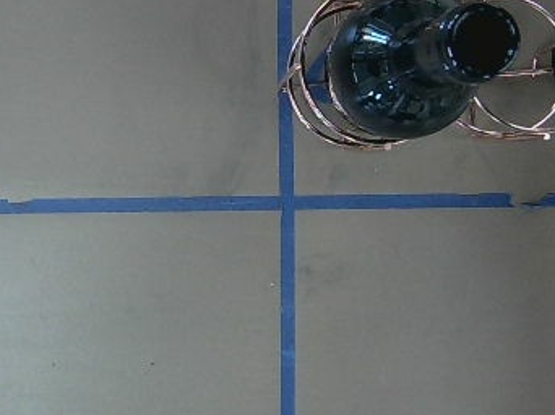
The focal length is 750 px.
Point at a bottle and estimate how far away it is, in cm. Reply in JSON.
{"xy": [411, 55], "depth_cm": 31.1}
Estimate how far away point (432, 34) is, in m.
0.270
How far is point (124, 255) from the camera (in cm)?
51.3
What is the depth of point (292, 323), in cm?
51.6
